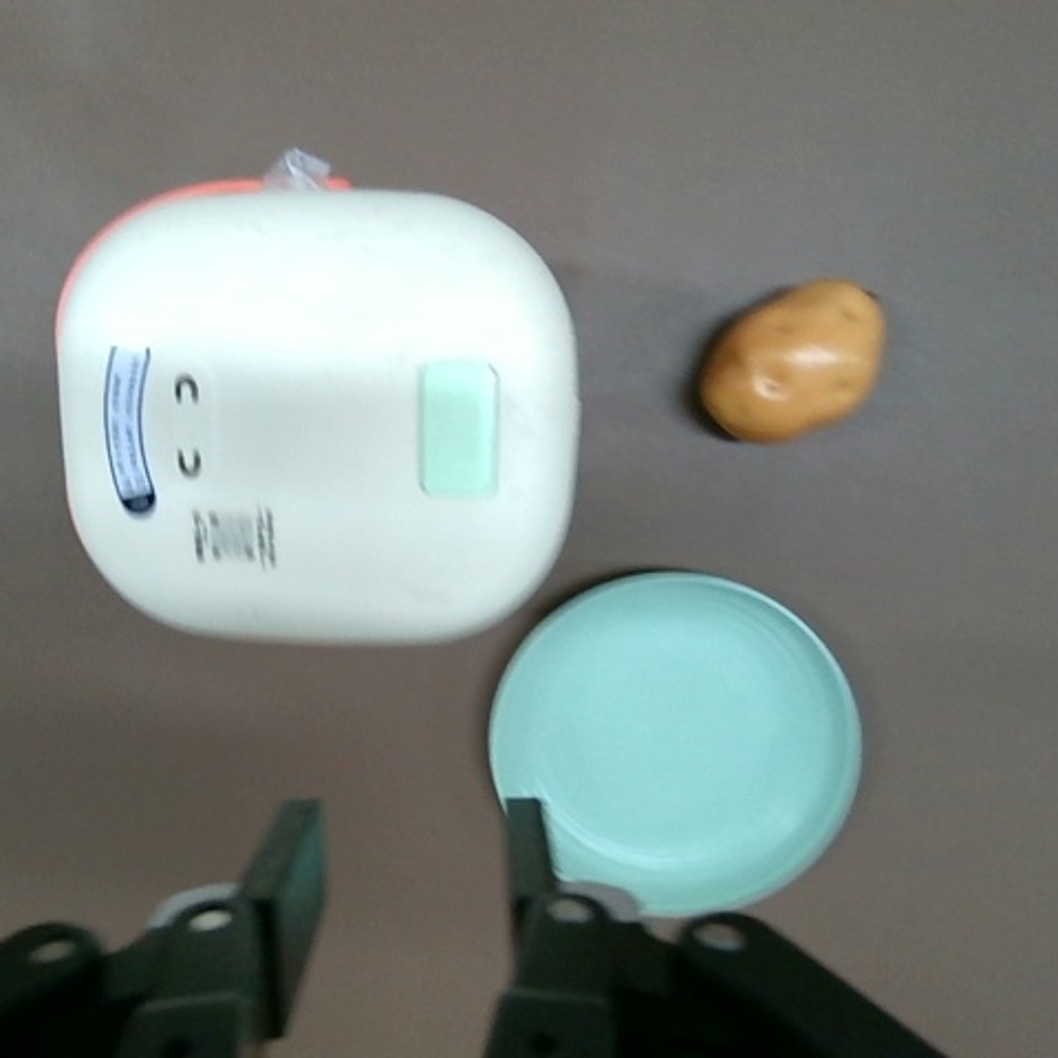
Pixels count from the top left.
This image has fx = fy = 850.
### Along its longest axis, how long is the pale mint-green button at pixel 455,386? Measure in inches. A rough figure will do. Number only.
2

